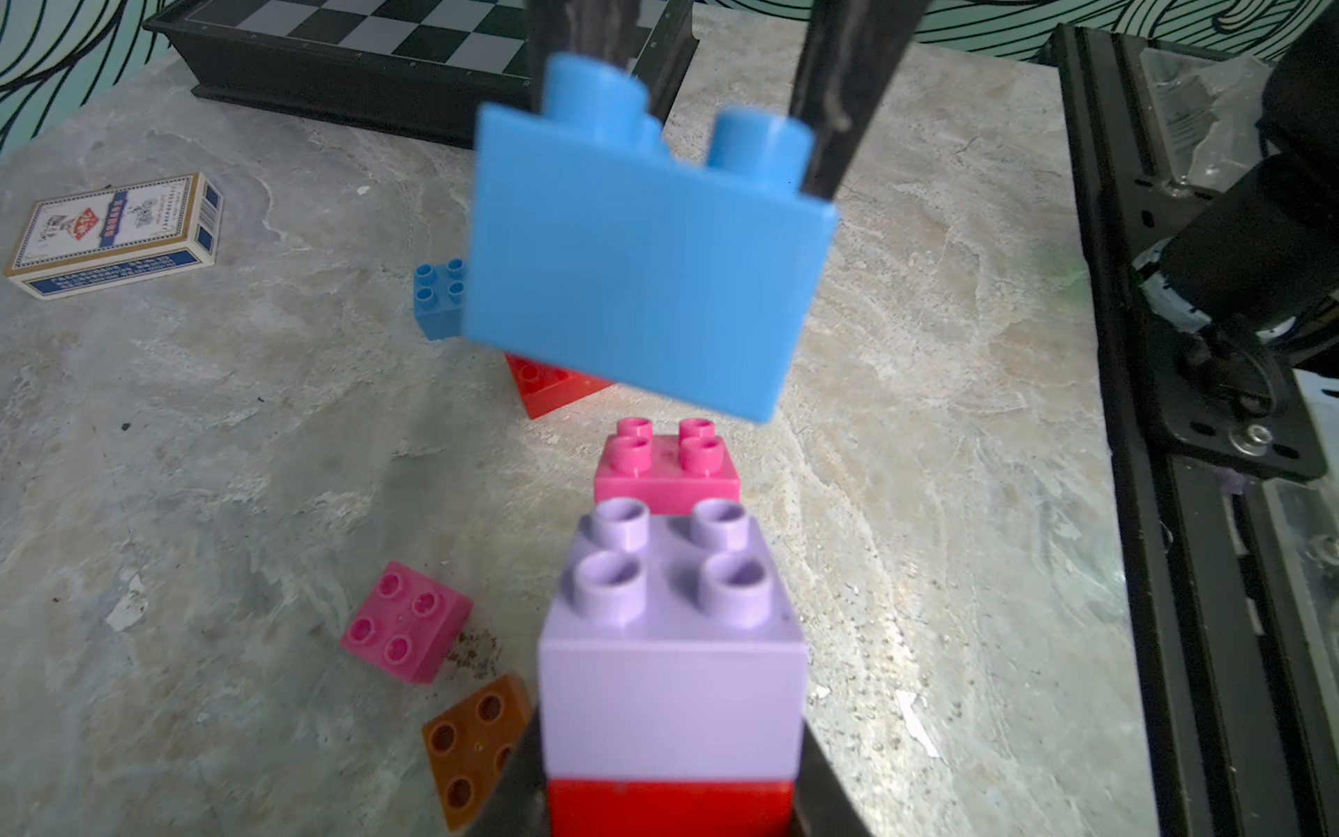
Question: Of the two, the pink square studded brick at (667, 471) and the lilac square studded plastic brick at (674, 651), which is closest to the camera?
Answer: lilac square studded plastic brick

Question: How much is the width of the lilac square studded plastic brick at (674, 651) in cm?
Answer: 2.9

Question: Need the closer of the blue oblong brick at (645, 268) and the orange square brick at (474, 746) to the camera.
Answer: blue oblong brick

